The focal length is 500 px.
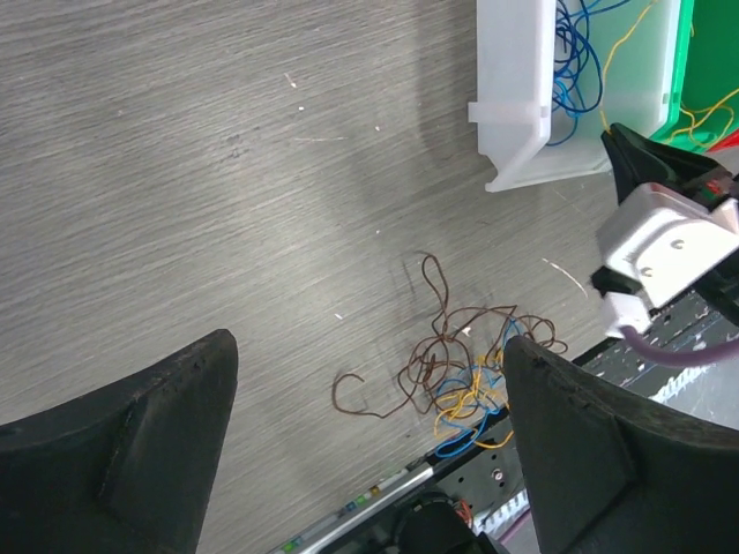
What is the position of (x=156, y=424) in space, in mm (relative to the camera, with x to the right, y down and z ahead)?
(-40, 28, 95)

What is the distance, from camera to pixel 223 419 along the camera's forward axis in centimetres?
13.7

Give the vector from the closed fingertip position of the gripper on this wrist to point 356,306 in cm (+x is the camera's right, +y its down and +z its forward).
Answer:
(-1.0, 0.4, 23.0)

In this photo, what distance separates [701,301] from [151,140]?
0.599 m

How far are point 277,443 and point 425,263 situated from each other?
0.593 feet

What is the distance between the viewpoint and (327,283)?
364 mm

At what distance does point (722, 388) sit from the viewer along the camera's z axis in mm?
646

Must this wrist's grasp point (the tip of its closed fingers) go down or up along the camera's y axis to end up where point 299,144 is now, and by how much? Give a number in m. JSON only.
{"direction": "up", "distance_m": 0.105}

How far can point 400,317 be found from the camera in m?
0.400

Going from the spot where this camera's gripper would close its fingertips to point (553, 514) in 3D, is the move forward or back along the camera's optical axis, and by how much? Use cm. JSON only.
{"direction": "back", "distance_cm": 4.4}

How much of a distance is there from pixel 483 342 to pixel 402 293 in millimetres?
103

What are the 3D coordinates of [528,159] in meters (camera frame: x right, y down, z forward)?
(0.108, -0.080, 0.337)

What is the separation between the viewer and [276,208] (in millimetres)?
332

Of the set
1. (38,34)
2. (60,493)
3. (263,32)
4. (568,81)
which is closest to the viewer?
(60,493)

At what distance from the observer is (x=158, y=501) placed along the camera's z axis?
9.6cm

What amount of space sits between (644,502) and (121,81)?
0.305 m

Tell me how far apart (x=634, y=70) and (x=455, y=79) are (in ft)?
0.414

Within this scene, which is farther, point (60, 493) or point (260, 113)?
point (260, 113)

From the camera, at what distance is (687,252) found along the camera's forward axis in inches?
9.43

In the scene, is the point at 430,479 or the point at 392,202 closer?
the point at 392,202

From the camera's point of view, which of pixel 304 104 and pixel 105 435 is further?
pixel 304 104

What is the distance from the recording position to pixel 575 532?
0.095 m

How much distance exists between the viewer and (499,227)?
417mm

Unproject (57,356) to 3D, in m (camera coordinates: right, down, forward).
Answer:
(-0.188, 0.048, 0.300)

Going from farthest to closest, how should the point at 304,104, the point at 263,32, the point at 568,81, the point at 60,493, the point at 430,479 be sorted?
the point at 430,479, the point at 568,81, the point at 304,104, the point at 263,32, the point at 60,493

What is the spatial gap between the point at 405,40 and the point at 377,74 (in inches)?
1.21

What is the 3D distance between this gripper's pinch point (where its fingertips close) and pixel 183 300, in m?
0.211
